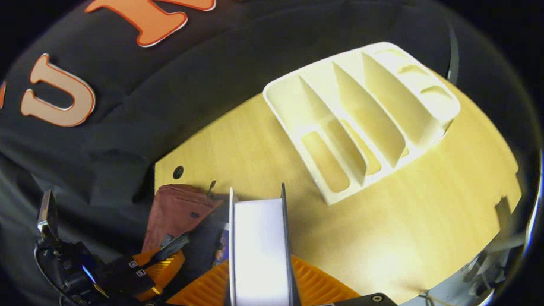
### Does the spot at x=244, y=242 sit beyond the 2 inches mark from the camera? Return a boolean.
True

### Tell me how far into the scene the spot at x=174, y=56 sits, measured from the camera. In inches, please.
Looks like 13 inches.

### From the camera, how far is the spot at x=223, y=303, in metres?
0.06 metres or so.

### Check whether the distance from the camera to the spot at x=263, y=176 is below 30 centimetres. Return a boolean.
False

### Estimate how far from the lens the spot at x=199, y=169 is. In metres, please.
Depth: 0.57 metres.

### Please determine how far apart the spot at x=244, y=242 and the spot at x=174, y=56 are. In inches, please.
Roughly 17 inches in a straight line.

